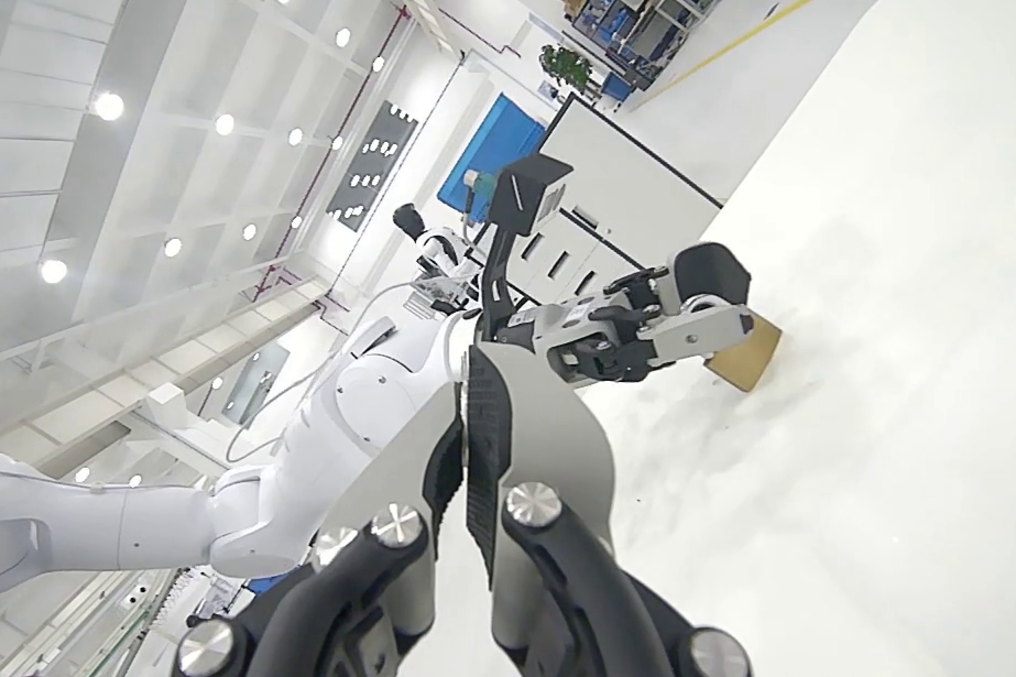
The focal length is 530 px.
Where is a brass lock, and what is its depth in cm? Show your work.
Pixel: (750, 358)
Endpoints: (725, 380), (769, 321)
Apparent size = sqrt((769 - 725)**2 + (380 - 321)**2) = 74 px
Physical size ~ 4.4 cm
Distance from the camera = focal length * physical size / apparent size = 530 * 4.4 / 74 = 31.5 cm
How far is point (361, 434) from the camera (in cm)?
43.7
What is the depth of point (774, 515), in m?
0.252
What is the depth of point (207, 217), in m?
5.721
